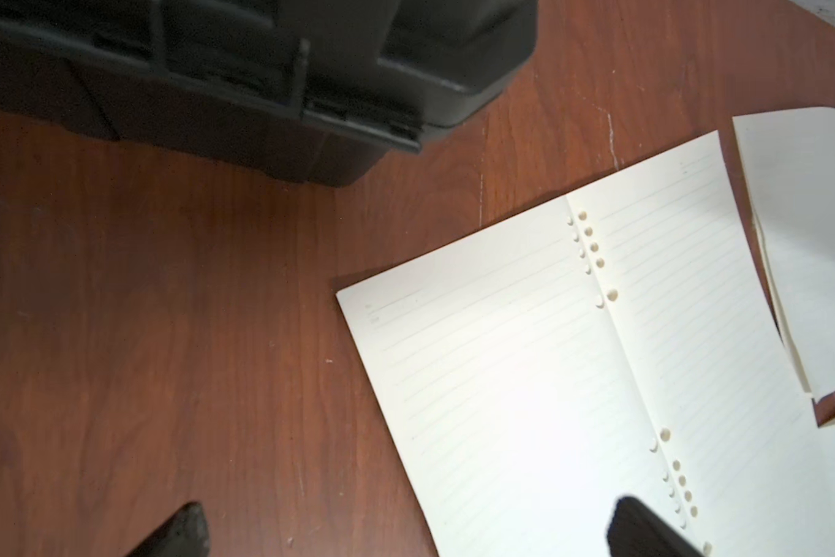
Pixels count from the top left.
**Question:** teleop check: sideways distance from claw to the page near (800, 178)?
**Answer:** right by 12.7 inches

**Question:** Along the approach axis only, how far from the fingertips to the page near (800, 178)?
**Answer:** approx. 10.9 inches

